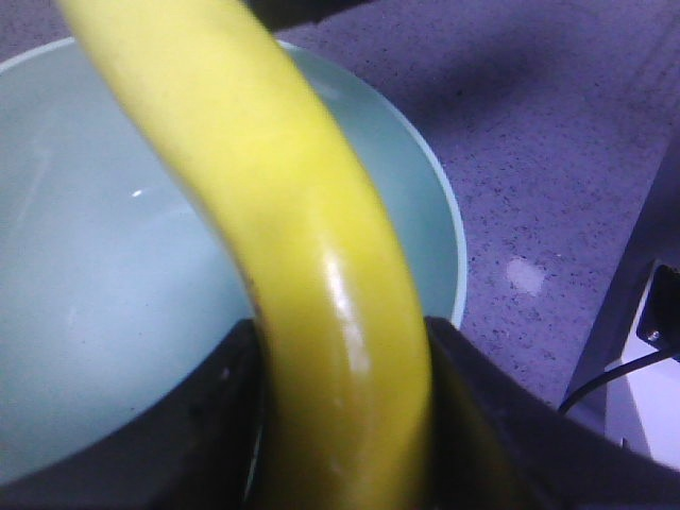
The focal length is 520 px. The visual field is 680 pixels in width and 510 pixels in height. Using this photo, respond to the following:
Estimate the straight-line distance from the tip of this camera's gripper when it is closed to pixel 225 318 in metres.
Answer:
0.147

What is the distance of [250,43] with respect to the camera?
99 millimetres

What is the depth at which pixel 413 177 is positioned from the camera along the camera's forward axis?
0.723ft

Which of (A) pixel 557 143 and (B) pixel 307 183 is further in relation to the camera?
(A) pixel 557 143

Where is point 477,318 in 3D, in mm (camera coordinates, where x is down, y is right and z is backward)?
(47, 76, -293)

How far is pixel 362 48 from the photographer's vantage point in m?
0.397

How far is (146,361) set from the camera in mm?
233

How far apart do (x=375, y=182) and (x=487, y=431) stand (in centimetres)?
17.4

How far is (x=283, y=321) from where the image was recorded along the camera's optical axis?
90mm

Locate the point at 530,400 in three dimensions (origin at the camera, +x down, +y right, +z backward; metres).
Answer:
(0.025, 0.029, -0.080)

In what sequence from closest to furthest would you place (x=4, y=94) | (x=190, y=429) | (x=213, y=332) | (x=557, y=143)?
(x=190, y=429), (x=4, y=94), (x=213, y=332), (x=557, y=143)

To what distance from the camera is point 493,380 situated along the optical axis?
0.281 feet

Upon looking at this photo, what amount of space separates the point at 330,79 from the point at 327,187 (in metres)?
0.153

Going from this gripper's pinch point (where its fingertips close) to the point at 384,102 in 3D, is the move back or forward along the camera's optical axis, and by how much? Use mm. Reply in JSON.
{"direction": "forward", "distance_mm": 108}

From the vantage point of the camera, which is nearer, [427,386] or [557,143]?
[427,386]

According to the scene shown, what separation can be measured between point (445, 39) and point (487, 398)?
1.286ft

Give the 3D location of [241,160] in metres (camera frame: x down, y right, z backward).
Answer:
(-0.013, -0.017, -0.091)

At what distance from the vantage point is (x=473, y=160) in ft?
1.171

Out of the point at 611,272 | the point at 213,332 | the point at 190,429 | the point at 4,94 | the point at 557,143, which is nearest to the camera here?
the point at 190,429

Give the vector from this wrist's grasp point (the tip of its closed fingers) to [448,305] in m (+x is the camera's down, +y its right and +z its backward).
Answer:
(-0.008, 0.038, -0.068)

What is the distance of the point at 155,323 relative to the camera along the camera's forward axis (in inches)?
9.59

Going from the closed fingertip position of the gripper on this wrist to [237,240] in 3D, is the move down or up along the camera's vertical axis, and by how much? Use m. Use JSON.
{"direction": "up", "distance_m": 0.032}

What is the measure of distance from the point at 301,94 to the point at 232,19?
0.062 feet

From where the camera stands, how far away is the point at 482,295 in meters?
0.301

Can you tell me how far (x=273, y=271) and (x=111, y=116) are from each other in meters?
0.185

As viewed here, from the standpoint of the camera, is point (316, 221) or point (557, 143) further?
point (557, 143)

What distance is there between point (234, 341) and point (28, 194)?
0.166m
